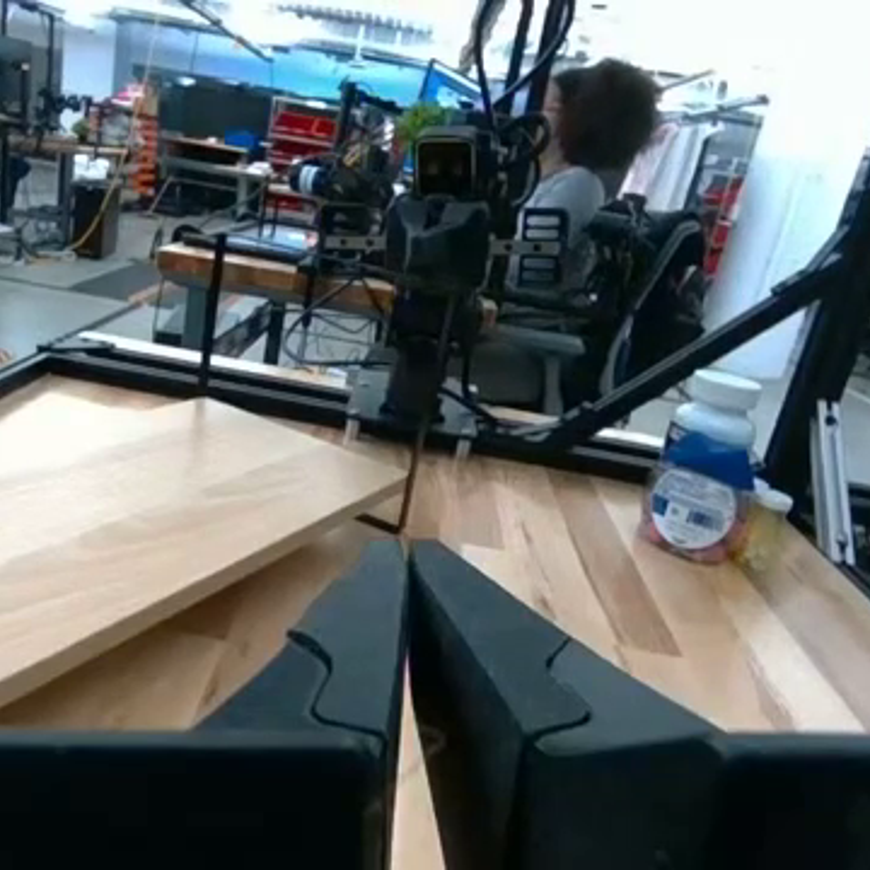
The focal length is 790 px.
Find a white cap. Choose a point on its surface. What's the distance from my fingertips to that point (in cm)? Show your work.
Where the fingertips would meet: at (418, 578), depth ≈ 11.0 cm
White cap: at (718, 387), depth ≈ 61.5 cm
Forward = object depth - fingertip depth = 61.5 - 11.0 = 50.5 cm
Right of the fingertips ≈ 28.4 cm
Down from the fingertips ≈ -6.2 cm
Straight-line distance = √(forward² + right² + down²) = √(50.5² + 28.4² + (-6.2)²) = 58.3 cm
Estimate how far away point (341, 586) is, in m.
0.089
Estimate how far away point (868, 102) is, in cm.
375.9
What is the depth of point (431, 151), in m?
0.573
